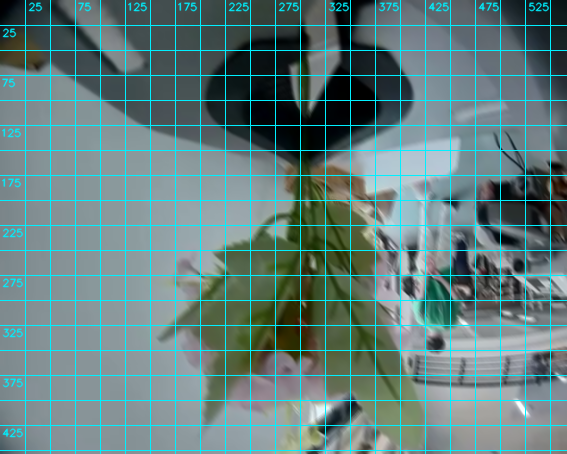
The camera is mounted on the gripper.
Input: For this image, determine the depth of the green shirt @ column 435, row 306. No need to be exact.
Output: 1.15 m
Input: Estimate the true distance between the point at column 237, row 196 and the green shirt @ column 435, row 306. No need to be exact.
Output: 1.99 m
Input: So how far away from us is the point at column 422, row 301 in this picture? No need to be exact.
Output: 1.27 m
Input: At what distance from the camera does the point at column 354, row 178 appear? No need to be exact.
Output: 0.59 m
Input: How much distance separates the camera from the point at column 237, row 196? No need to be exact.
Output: 0.60 m
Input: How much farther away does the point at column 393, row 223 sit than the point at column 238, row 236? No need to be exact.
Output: 1.81 m
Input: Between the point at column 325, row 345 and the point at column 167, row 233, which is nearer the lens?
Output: the point at column 325, row 345
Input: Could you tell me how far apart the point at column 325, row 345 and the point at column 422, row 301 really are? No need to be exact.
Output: 1.99 m
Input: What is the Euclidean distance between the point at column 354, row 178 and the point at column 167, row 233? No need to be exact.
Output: 0.64 m
